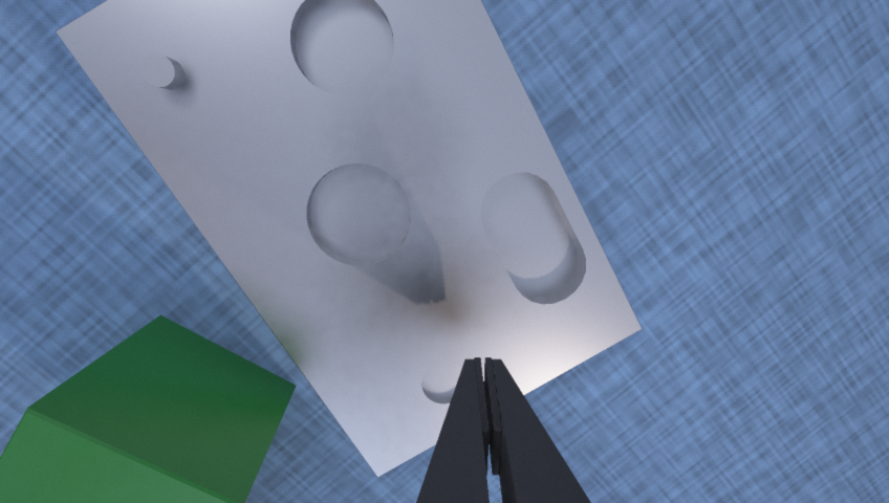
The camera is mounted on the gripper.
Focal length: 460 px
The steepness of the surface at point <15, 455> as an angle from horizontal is 0 deg.
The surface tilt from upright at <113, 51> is 90 deg.
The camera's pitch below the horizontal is 76 deg.
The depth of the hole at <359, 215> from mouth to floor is 0.7 cm.
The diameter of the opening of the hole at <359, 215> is 3.3 cm.
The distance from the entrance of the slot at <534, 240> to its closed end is 0.8 cm.
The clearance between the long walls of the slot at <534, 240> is 2.6 cm.
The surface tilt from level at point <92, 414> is 90 deg.
